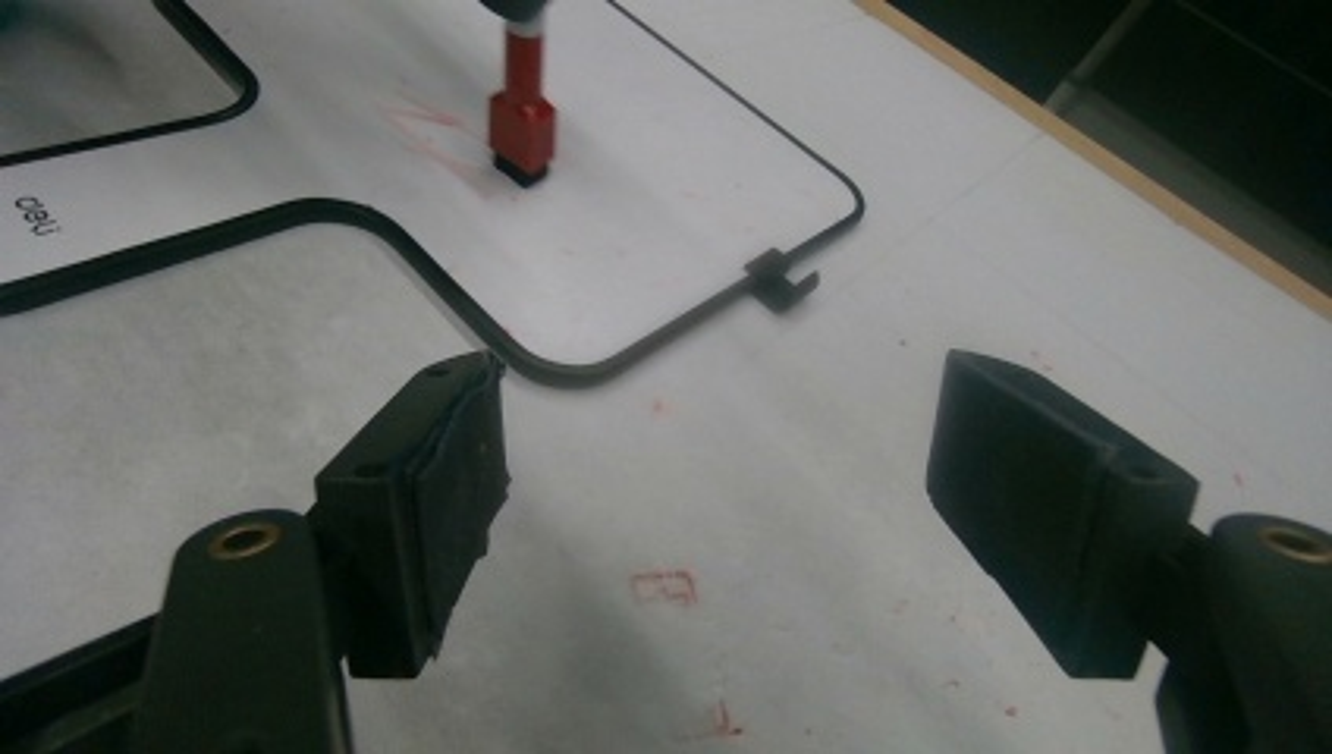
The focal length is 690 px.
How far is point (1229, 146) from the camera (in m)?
1.292
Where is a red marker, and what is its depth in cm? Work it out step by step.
Pixel: (519, 108)
Endpoints: (491, 100), (548, 100)
Size in the image = 548 - 491 = 57 px
Physical size: about 1.5 cm
Depth = focal length * physical size / size in the image = 690 * 1.5 / 57 = 18.2 cm
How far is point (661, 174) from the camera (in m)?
0.225
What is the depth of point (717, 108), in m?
0.263
